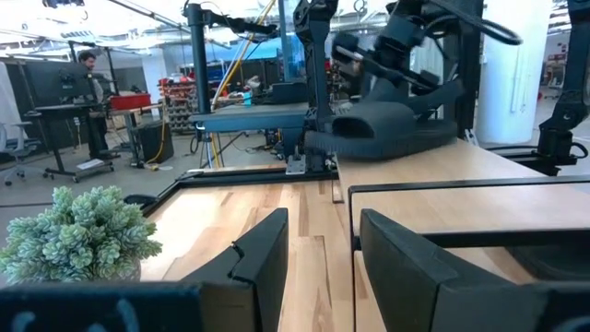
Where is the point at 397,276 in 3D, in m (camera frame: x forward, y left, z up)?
(0.075, -0.025, -0.027)

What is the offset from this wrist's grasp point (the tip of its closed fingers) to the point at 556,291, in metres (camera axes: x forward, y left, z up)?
(-0.075, -0.020, 0.005)

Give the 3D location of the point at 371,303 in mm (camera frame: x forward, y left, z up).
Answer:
(313, -77, -142)

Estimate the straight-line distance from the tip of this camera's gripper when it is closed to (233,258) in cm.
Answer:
4.8

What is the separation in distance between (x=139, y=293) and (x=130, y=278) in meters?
0.391

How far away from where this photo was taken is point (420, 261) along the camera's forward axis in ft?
0.219

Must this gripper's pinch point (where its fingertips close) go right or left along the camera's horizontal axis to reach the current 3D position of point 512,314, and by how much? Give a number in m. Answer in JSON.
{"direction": "right", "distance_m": 0.019}

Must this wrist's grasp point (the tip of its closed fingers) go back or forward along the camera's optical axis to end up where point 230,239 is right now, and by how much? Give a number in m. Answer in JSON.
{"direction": "forward", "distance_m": 0.363}

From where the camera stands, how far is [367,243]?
0.312ft

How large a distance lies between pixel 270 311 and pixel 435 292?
0.039m

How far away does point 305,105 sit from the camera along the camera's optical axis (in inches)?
47.27

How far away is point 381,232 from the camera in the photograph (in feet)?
0.277

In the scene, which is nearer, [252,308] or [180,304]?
[180,304]

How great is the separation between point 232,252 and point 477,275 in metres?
0.053

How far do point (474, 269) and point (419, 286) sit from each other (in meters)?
0.012

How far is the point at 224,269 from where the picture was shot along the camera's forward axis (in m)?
0.063

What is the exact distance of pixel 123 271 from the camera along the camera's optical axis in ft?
1.167

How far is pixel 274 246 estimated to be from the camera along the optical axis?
0.075m

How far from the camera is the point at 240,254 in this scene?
70mm

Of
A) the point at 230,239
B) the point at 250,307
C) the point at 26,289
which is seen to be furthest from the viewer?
the point at 230,239

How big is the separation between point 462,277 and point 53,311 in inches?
2.64

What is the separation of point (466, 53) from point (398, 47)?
286 millimetres

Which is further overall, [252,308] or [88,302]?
[252,308]

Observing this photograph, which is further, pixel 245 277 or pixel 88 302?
pixel 245 277

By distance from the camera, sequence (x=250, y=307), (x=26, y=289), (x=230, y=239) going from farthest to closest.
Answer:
(x=230, y=239), (x=250, y=307), (x=26, y=289)

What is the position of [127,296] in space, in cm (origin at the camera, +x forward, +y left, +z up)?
(3.5, 2.0, -1.5)

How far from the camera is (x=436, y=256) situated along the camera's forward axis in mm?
69
